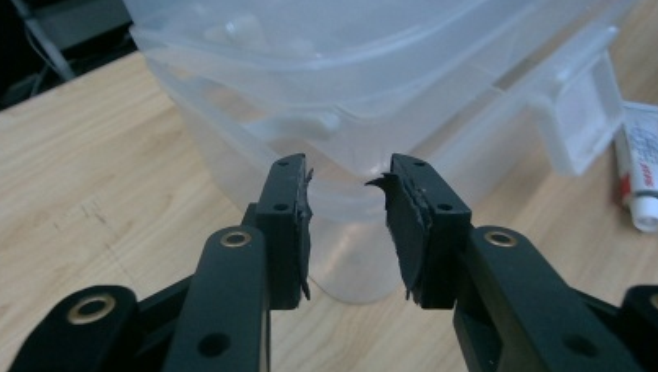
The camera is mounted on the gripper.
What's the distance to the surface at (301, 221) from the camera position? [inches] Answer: 3.5
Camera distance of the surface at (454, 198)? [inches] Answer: 3.3
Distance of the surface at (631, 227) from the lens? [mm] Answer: 223
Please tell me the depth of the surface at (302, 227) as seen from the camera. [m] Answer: 0.090
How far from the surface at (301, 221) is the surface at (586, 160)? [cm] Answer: 18.3
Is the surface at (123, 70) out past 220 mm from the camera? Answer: Yep
